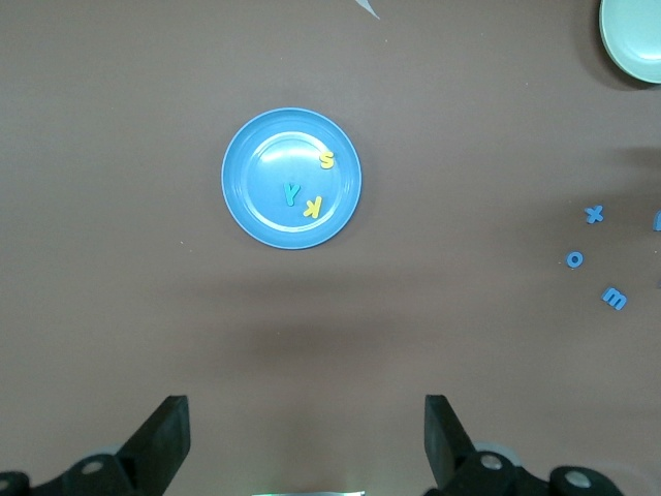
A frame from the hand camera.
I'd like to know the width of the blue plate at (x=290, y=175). about 198 mm
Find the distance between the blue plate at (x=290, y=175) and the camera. about 583 mm
